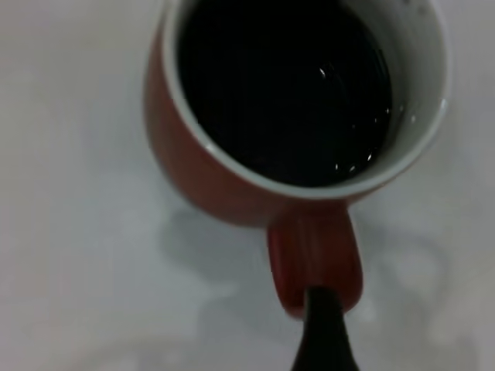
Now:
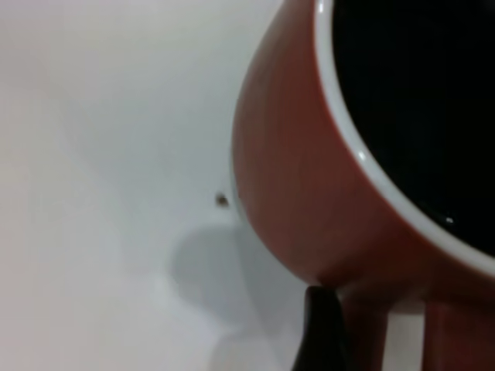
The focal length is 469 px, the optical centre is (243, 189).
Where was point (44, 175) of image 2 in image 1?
out of view
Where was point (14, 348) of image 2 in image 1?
out of view
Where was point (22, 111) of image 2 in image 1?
out of view
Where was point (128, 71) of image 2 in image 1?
out of view
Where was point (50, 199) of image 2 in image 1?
out of view
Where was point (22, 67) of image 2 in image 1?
out of view
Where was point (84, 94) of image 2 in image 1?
out of view
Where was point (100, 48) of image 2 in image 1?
out of view
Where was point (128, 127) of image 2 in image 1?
out of view
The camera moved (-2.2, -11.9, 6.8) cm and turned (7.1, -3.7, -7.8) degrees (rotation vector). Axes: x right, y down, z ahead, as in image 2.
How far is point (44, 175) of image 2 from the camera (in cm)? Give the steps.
In image 1: out of view, so can't triangulate
Estimated depth ≈ 16.3 cm
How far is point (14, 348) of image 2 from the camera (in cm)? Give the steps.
In image 1: out of view, so can't triangulate
Estimated depth ≈ 15.4 cm
